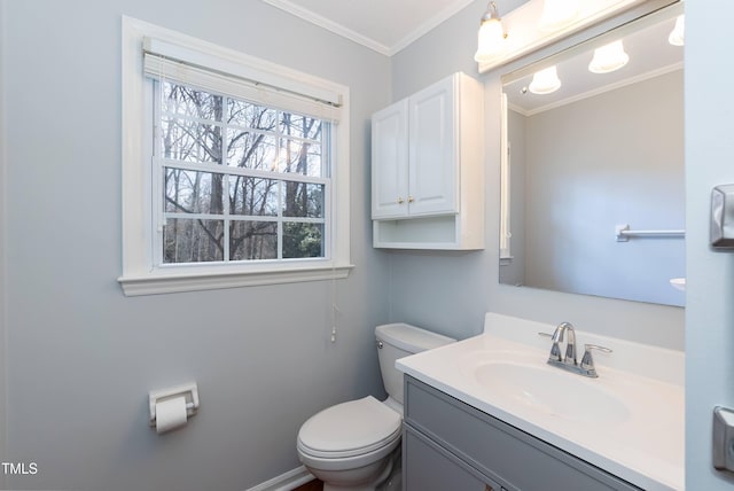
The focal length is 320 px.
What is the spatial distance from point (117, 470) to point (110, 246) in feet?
2.89

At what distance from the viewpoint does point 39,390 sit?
1.11m

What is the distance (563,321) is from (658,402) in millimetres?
374

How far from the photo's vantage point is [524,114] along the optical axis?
1353 millimetres

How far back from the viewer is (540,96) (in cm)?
131

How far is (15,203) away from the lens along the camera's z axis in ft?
3.52

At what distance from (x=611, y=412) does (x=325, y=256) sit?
4.51ft

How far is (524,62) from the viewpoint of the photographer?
1332 mm

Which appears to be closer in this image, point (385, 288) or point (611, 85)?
point (611, 85)

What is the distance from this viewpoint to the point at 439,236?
1.68 m

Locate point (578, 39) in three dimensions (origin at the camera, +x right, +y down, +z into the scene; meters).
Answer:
(0.79, -0.77, 1.18)

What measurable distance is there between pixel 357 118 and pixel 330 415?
1.60 metres

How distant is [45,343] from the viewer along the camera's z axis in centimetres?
112

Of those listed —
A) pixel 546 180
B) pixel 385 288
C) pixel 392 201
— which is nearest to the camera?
pixel 546 180

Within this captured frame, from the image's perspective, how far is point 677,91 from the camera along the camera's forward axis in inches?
38.2

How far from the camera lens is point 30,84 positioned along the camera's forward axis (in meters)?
1.09

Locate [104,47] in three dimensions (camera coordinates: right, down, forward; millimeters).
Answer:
(-996, -752, 1198)

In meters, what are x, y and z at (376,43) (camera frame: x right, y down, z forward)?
(0.06, -1.23, 1.91)

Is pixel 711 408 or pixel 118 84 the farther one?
pixel 118 84

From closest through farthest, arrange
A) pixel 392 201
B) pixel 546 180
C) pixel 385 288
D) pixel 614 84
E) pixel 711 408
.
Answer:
pixel 711 408, pixel 614 84, pixel 546 180, pixel 392 201, pixel 385 288

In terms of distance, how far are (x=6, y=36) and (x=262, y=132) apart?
0.88 meters

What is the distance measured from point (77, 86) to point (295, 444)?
1847 millimetres
